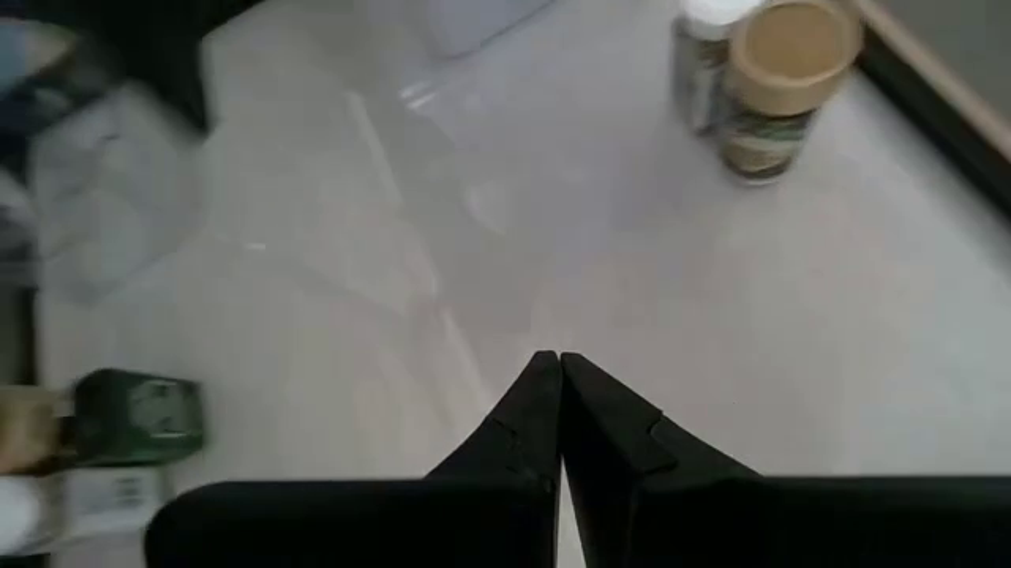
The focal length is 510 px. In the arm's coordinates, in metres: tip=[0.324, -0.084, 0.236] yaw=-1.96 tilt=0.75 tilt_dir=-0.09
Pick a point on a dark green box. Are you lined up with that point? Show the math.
Dark green box: at (139, 415)
Going straight down, the gripper lands at: (625, 439)
Offset right in the image ≈ -0.321 m
Offset up in the image ≈ 0.014 m
Image right, in the arm's axes = (cos(yaw), sin(yaw)) = (cos(-1.96), sin(-1.96)) = (-0.379, -0.925)
Image up, in the arm's axes = (-sin(yaw), cos(yaw)) = (0.925, -0.379)
Move = offset right × image right + offset up × image up = -0.321 × (-0.379, -0.925) + 0.014 × (0.925, -0.379) = (0.135, 0.292) m
Goal = tip + move = (0.324, -0.084) + (0.135, 0.292) = (0.459, 0.208) m
Distance to move = √(0.135² + 0.292²) = 0.322 m
Lined up (within 0.02 m)? 0.322 ≥ 0.02, so no
